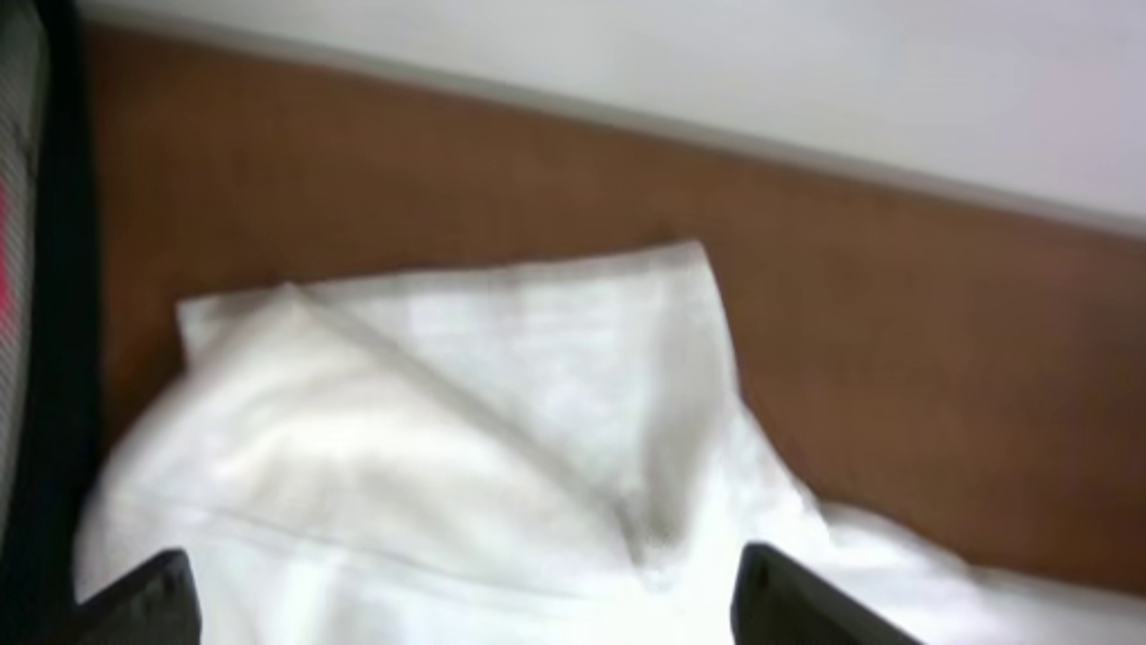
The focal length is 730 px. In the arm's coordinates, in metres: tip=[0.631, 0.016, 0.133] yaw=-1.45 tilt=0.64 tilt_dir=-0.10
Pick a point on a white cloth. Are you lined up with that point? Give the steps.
White cloth: at (452, 464)
Where the gripper would land if lowered straight down: (395, 507)
Gap right in the image ≈ 0.018 m
Gap up in the image ≈ 0.013 m
Image right, in the arm's axes = (cos(yaw), sin(yaw)) = (cos(-1.45), sin(-1.45)) = (0.121, -0.993)
Image up, in the arm's axes = (-sin(yaw), cos(yaw)) = (0.993, 0.121)
Move = gap right × image right + gap up × image up = 0.018 × (0.121, -0.993) + 0.013 × (0.993, 0.121) = (0.015, -0.016) m
Target = tip + move = (0.631, 0.016) + (0.015, -0.016) = (0.646, 0.000) m
Distance to move = √(0.015² + (-0.016)²) = 0.022 m
Lined up (within 0.02 m)? 0.022 ≥ 0.02, so no
